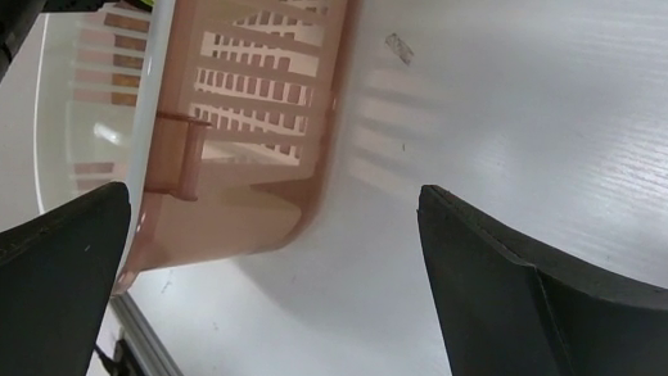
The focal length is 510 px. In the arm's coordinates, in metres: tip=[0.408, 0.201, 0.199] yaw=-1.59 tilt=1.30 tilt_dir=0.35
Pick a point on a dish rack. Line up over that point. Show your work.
Dish rack: at (198, 100)
Where the gripper would land: (562, 220)
Gap right in the picture ~ -0.135 m
Gap up in the picture ~ 0.071 m
Picture right, in the arm's axes = (cos(yaw), sin(yaw)) = (cos(-1.59), sin(-1.59)) = (-0.019, -1.000)
Picture up, in the arm's axes = (-sin(yaw), cos(yaw)) = (1.000, -0.019)
Move = gap right * picture right + gap up * picture up = -0.135 * (-0.019, -1.000) + 0.071 * (1.000, -0.019) = (0.074, 0.134) m
New position = tip + move = (0.408, 0.201) + (0.074, 0.134) = (0.482, 0.335) m
Distance to move = sqrt(0.074**2 + 0.134**2) = 0.153 m
Lined up before moving (within 0.02 m)? 0.153 >= 0.02, so no
